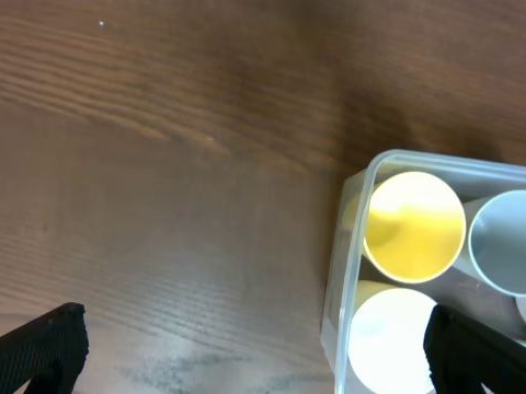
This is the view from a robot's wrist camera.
What's the along-axis gap between the gripper tips and the white cup at column 519, row 247? 167 mm or so.
L/R offset to the container at column 479, row 178 from the tips? 167 mm to the right, more or less.
Is the white cup at column 519, row 247 on the left or right of the gripper as seen in the photo? Right.
